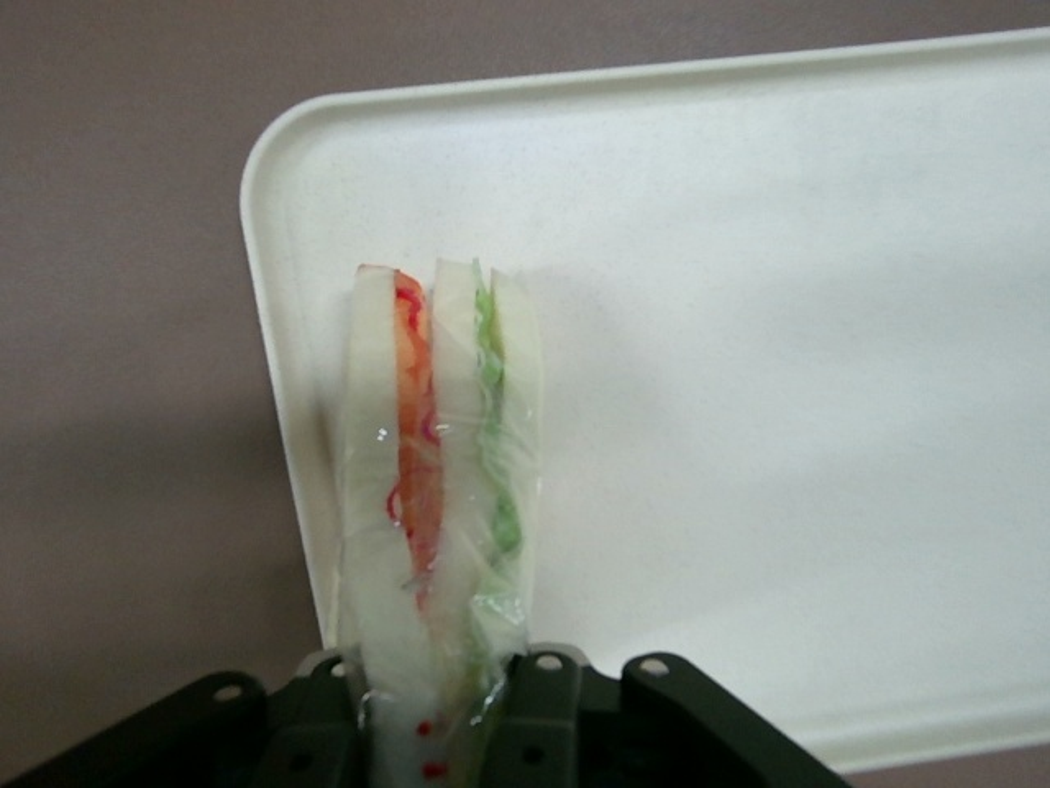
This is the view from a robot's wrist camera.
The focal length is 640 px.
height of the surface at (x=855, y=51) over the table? Approximately 0 mm
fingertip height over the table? Approximately 70 mm
